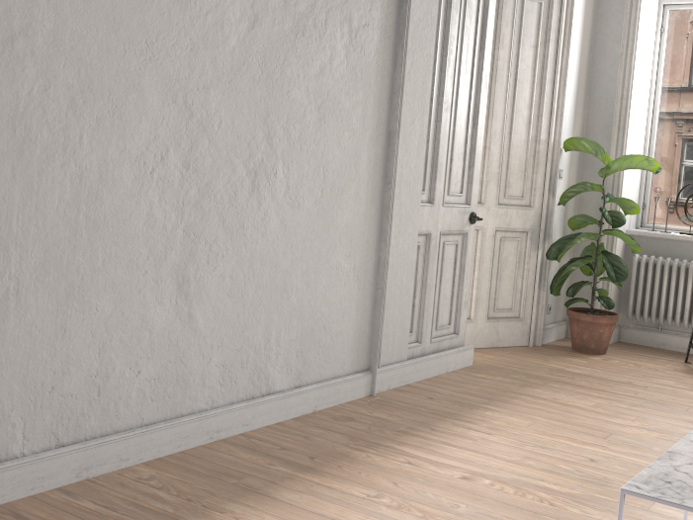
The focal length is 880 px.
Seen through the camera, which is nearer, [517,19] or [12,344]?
[12,344]

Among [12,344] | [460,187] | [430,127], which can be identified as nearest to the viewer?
[12,344]

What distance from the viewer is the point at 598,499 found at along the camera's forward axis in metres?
3.50

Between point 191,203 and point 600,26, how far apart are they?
15.5 feet

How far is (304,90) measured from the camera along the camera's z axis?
13.5ft

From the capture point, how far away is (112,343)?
132 inches

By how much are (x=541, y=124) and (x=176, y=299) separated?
151 inches

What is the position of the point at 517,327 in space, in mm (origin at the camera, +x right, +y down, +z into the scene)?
(1305, 515, 6678)

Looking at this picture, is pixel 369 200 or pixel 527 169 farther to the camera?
pixel 527 169

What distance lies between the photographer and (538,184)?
21.7ft

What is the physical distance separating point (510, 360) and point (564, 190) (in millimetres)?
1622

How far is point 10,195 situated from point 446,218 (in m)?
3.07

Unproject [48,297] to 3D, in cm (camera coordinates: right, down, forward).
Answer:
(-104, 13, 310)

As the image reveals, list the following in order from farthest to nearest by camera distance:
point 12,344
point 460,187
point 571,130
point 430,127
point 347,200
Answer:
point 571,130 > point 460,187 > point 430,127 > point 347,200 > point 12,344

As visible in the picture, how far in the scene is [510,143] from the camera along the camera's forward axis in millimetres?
6428

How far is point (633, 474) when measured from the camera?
3860mm

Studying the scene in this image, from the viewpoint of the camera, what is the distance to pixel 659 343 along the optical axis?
714 cm

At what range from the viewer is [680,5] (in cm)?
716

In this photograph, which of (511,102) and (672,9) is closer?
(511,102)

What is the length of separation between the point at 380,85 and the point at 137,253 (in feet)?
5.94

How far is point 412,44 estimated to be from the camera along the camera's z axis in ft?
15.9

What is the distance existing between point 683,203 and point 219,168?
4856 mm

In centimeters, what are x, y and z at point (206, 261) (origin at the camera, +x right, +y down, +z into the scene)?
(-59, 1, 372)
